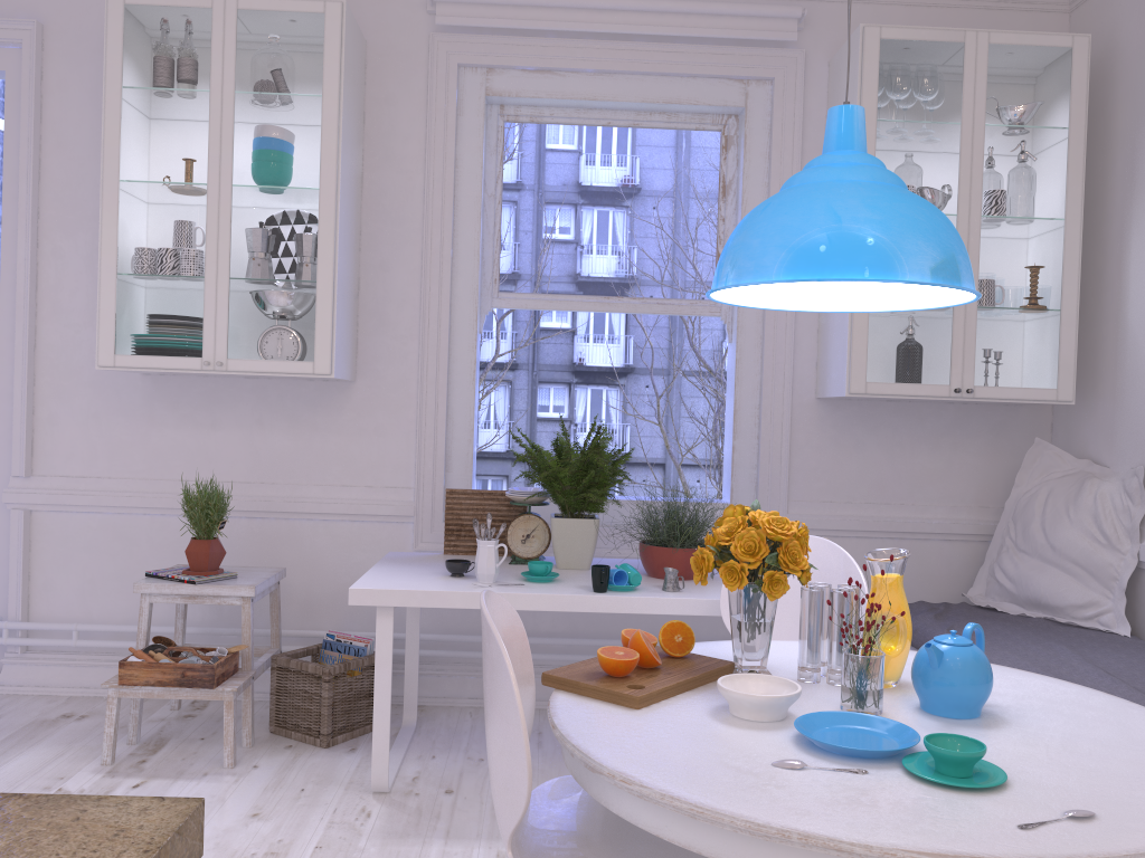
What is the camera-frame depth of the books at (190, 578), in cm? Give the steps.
Opposite edges: (144, 575), (235, 578)
Actual span across the view ≈ 31.2 cm
Span in pixels = √((235 − 144)² + (578 − 575)²) = 91 px
Focal length ≈ 990 px
Distance from the camera = focal length × actual span / span in pixels = 990 × 31.2 / 91 = 339.4 cm
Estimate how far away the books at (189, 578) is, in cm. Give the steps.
Opposite edges: (148, 570), (231, 578)
Actual span across the view ≈ 28.3 cm
Span in pixels = √((231 − 148)² + (578 − 570)²) = 83 px
Distance from the camera = focal length × actual span / span in pixels = 990 × 28.3 / 83 = 337.6 cm
